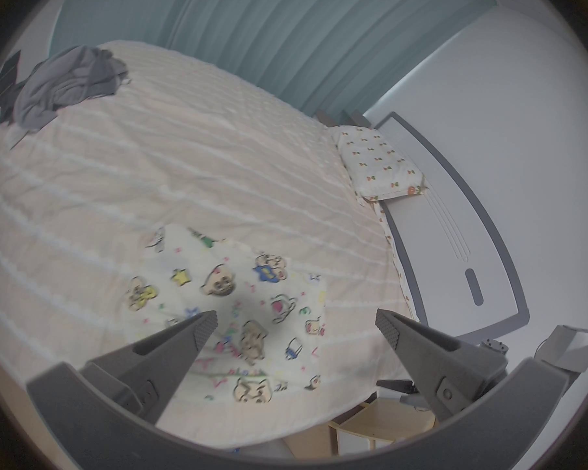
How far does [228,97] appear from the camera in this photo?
539 mm

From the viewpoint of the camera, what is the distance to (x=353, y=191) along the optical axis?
761 millimetres

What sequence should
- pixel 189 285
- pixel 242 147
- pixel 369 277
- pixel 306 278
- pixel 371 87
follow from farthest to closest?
pixel 371 87
pixel 369 277
pixel 242 147
pixel 306 278
pixel 189 285

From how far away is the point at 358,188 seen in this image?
755 mm

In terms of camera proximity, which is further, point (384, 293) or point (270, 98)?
point (270, 98)

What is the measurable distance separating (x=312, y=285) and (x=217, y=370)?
22.1cm

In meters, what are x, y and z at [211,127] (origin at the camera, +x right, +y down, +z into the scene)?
(-0.232, -0.299, 0.392)

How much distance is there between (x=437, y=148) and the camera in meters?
0.69

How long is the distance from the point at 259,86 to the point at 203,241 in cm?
140.5

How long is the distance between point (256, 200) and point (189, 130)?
263mm

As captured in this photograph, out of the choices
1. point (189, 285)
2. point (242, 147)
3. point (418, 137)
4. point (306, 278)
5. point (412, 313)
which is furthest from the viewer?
point (418, 137)

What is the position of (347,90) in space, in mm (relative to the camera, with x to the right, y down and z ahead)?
(469, -1253, 1134)

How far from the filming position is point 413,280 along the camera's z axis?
26.77 inches

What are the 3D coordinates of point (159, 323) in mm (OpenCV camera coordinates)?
(-159, 106, 153)

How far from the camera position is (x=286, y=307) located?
0.27 metres

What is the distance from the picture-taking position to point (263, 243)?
0.33 metres

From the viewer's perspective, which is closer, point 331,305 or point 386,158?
point 331,305

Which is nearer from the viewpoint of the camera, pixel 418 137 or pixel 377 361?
pixel 377 361

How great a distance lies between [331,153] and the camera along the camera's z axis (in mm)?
824

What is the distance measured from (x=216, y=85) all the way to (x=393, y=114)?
1.20 meters

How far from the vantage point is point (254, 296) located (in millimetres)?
245

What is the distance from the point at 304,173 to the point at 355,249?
1.001 ft

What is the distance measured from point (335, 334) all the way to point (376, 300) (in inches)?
8.59
